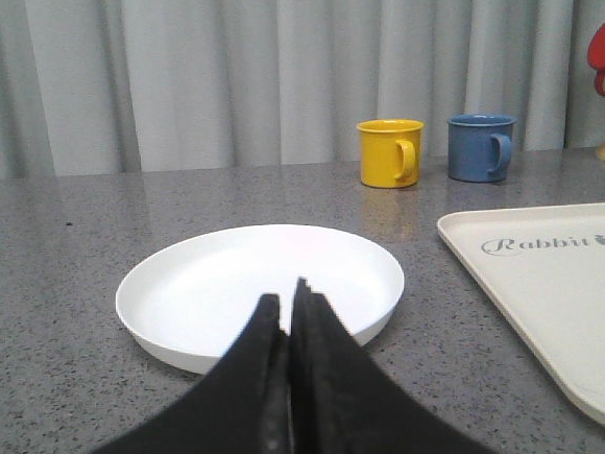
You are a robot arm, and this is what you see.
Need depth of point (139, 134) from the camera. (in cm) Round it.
It's roughly 73 cm from the lens.
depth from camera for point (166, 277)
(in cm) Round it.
Depth: 38 cm.
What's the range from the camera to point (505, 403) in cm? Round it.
I'd estimate 25 cm.
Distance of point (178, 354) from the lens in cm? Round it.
Roughly 27 cm from the viewpoint.
